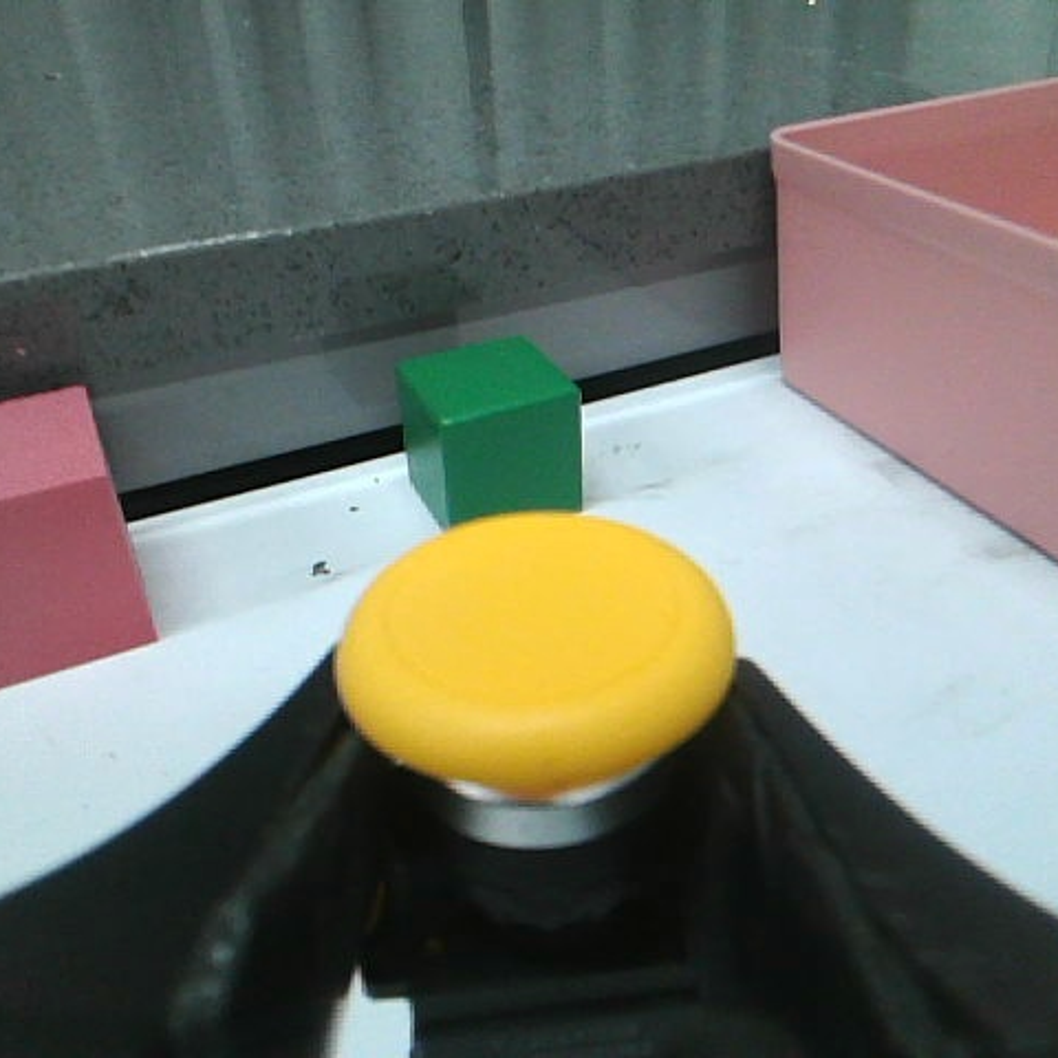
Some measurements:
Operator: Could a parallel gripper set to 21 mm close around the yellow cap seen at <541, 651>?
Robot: No.
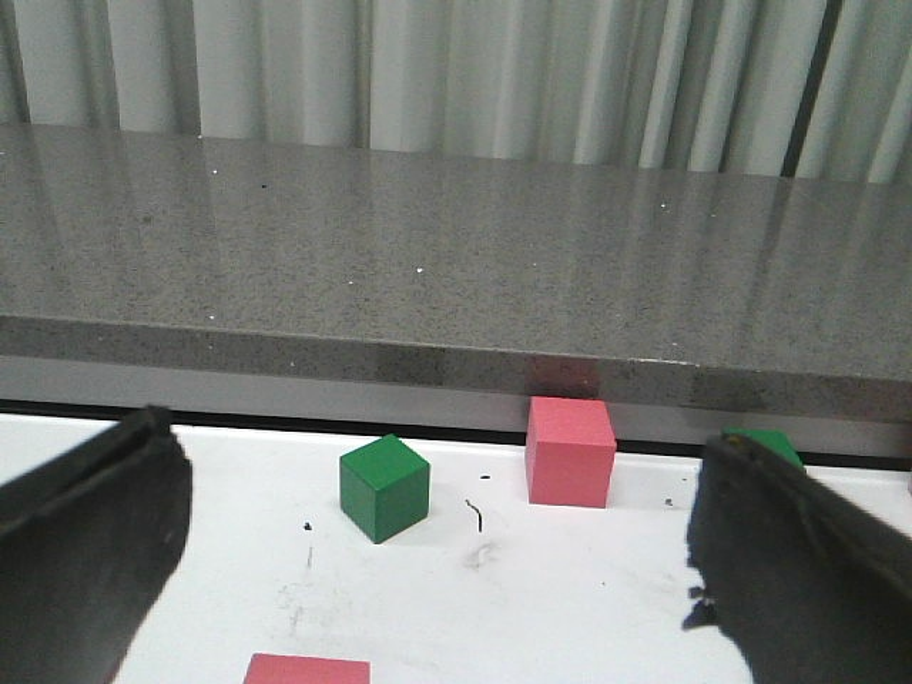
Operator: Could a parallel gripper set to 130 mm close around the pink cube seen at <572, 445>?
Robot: Yes.
